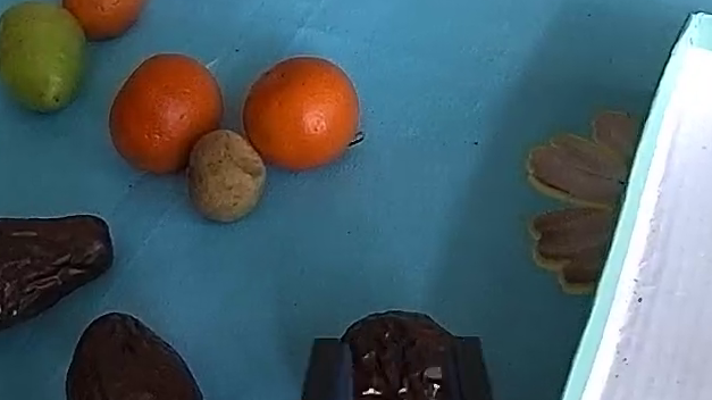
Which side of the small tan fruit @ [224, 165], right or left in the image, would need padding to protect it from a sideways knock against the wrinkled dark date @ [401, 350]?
Right.

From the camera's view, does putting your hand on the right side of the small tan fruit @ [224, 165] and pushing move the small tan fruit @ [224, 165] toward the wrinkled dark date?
No.

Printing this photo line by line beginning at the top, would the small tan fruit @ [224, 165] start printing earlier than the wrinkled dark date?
Yes.

